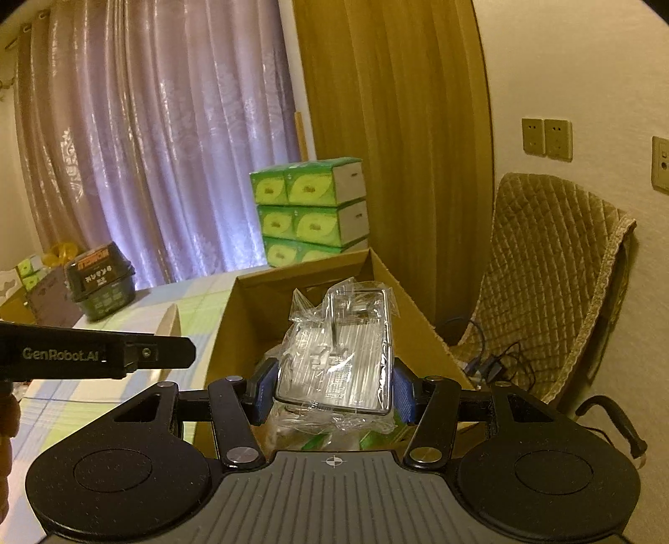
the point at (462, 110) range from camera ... 69.3 centimeters.
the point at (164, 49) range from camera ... 107.5 centimeters.
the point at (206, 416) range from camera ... 8.7 centimeters.
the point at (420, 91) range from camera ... 66.1 centimeters.
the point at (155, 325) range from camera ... 62.7 centimeters.
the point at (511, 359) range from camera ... 68.9 centimeters.
